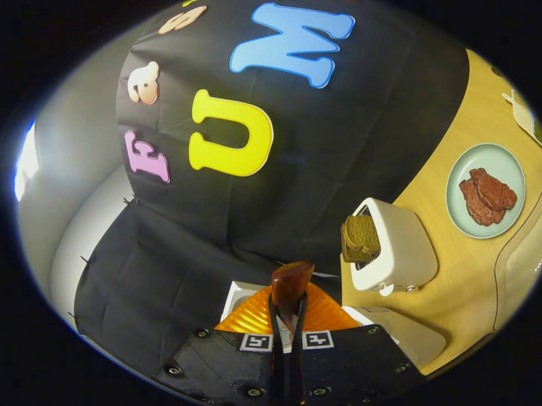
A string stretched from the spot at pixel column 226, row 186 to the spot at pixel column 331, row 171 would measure 14.3 inches.
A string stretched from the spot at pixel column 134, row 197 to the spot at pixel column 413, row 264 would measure 43.8 inches.
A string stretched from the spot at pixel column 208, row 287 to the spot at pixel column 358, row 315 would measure 30.8 inches.
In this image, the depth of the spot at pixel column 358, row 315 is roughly 9.5 inches.
